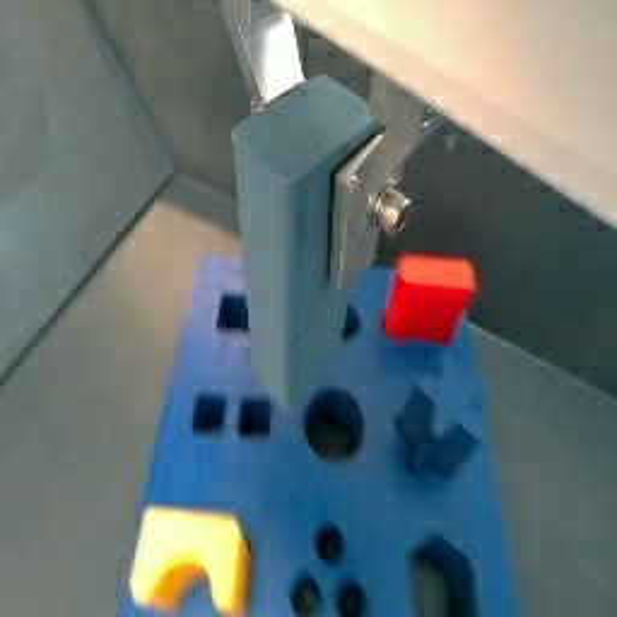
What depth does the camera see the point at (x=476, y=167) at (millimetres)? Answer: 306 millimetres
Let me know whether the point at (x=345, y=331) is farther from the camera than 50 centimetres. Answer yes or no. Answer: no
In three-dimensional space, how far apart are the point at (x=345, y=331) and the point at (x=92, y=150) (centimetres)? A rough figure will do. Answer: 30 centimetres
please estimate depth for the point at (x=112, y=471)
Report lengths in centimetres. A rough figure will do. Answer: 30 centimetres
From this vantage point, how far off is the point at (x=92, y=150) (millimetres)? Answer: 397 millimetres
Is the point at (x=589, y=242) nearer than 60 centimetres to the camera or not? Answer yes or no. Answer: yes
